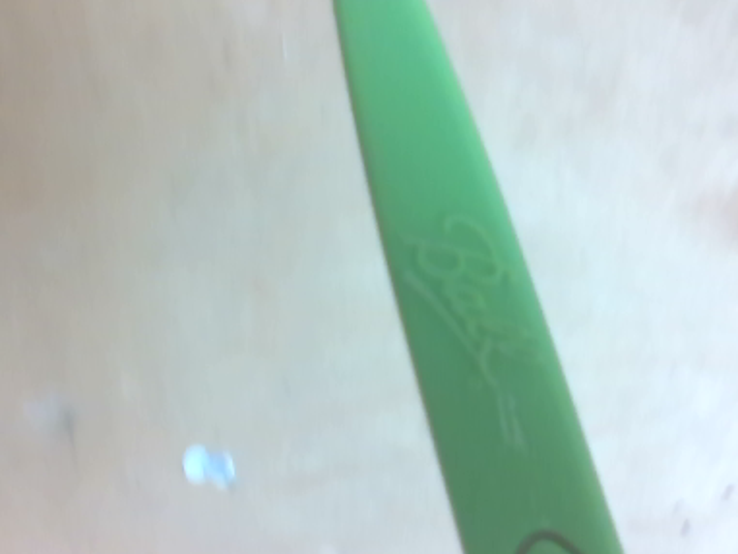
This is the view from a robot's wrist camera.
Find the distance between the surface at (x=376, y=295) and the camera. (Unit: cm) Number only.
37.3
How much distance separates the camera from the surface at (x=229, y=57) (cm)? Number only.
37.6
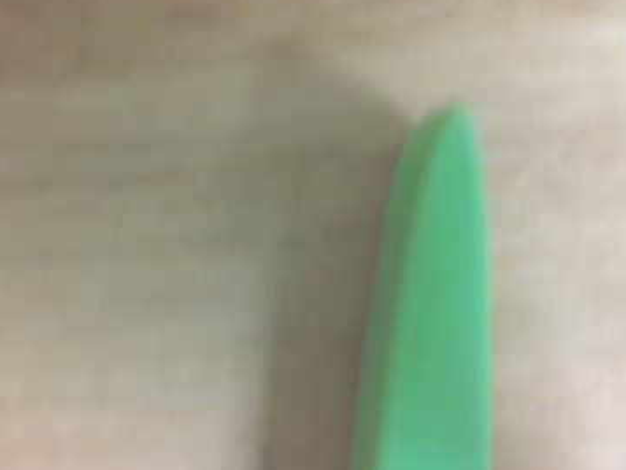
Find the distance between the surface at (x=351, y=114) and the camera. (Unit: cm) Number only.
16.8
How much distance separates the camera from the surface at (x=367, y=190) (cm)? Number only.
16.8
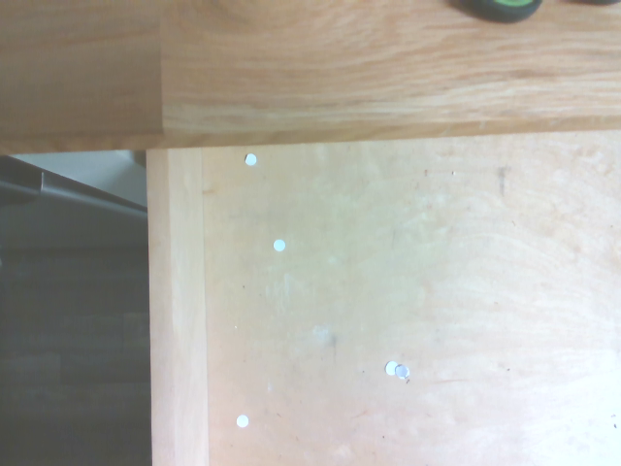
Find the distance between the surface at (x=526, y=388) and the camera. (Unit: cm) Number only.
39.2
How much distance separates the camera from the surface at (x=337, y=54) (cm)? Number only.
21.2
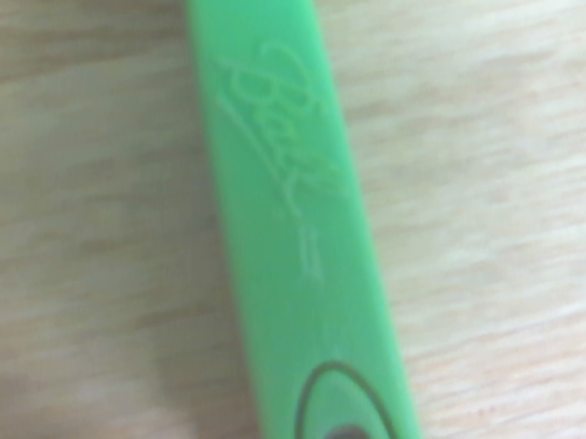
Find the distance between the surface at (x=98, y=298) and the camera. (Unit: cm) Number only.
15.5
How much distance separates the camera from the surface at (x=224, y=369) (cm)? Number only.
15.8
